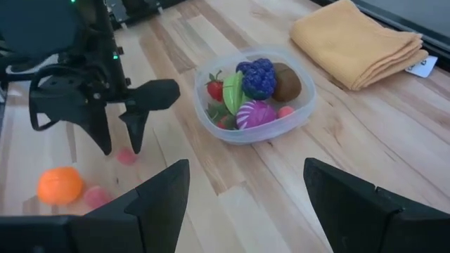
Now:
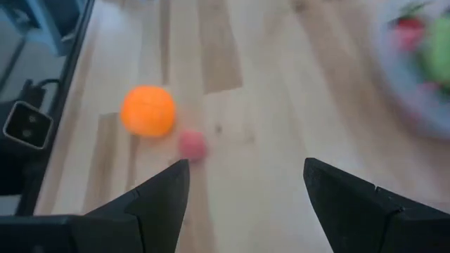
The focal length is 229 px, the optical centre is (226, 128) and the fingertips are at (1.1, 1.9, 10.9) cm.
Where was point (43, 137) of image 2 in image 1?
out of view
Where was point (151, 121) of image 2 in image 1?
[61, 190]
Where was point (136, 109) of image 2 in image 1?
[48, 186]
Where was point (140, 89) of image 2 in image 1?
[50, 171]
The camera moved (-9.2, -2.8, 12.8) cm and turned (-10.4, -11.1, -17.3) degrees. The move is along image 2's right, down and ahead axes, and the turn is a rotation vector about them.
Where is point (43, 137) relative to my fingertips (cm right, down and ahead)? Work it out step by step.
Same point in image 1: out of view, so can't triangulate
Depth by eye ≈ 25.0 cm
Right of the camera ≈ -20.2 cm
Down from the camera ≈ 1.0 cm
Offset = (right, down, depth) - fingertips = (-20.2, 1.0, 25.0) - (1.1, 1.9, 10.9) = (-21.3, -0.9, 14.1) cm
Between the fingers? no
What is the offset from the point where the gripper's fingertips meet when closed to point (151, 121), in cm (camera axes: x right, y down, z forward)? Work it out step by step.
Same point in image 1: (61, 190)
Lens distortion: small
With the camera's turn undone = (61, 190) rotated by (10.4, 11.1, 17.3) degrees = (118, 104)
Parallax in x = 118 - 151 = -33 px
Pixels from centre = 118 - 226 = -108 px
Depth = (focal length * move right - pixels from centre * move ahead) / parallax = (229 * (-9.2) - (-108) * 12.8) / (-33) = (-2106.8 - (-1382.4)) / (-33) = -724.4 / (-33) = 22.0 cm
Right of the camera = (x - centre x) * depth / focal length = (151 - 226) * 22.0 / 229 = -7.2 cm
Down from the camera = (y - centre y) * depth / focal length = (121 - 128) * 22.0 / 229 = -0.7 cm
Offset = (right, down, depth) - fingertips = (-7.2, -0.7, 22.0) - (1.1, 1.9, 10.9) = (-8.3, -2.6, 11.1) cm
Between the fingers? no
